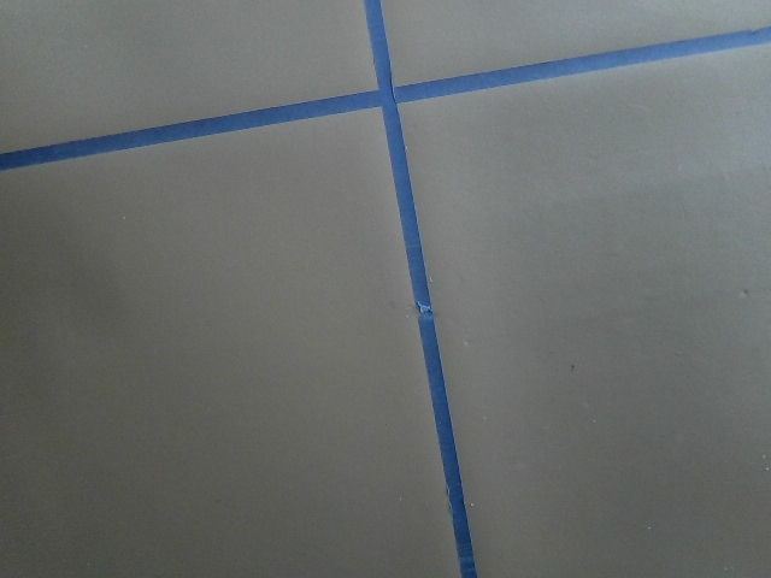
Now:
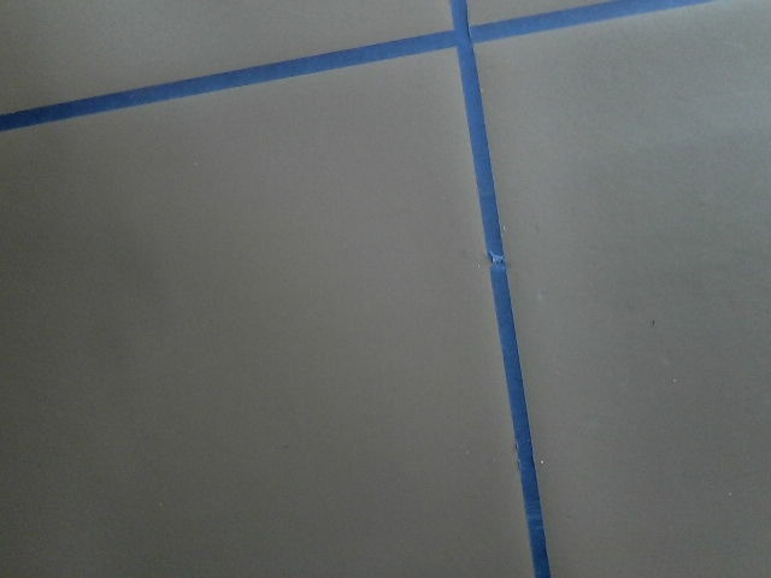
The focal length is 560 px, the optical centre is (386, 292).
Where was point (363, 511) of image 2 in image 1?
[297, 561]
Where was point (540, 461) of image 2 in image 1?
[470, 504]
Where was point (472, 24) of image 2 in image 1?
[396, 85]
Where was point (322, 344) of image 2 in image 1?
[253, 396]
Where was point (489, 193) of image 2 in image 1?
[415, 245]
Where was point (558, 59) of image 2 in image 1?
[477, 119]
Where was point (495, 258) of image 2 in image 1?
[423, 308]
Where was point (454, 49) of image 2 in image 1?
[379, 109]
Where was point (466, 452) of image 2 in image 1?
[399, 498]
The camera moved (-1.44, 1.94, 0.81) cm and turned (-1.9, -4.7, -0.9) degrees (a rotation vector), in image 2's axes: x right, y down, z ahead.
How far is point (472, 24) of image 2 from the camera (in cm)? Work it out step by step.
Same point in image 1: (396, 85)
Lens distortion: small
Corrected for the turn = (396, 85) rotated by (1.9, 4.7, 0.9) degrees = (446, 63)
Parallax in y = 63 - 24 = 39 px
Pixels from centre = 63 - 292 = -229 px
Depth = (focal length * move down - pixels from centre * move ahead) / parallax = (560 * 1.94 - (-229) * 0.81) / 39 = (1086.4 - (-185.49)) / 39 = 1271.89 / 39 = 32.6 cm
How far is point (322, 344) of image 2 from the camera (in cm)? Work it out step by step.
Same point in image 1: (253, 396)
Lens distortion: small
Corrected for the turn = (253, 396) rotated by (1.9, 4.7, 0.9) degrees = (300, 374)
Parallax in y = 374 - 344 = 30 px
Pixels from centre = 374 - 292 = 82 px
Depth = (focal length * move down - pixels from centre * move ahead) / parallax = (560 * 1.94 - 82 * 0.81) / 30 = (1086.4 - 66.42) / 30 = 1019.98 / 30 = 34.0 cm
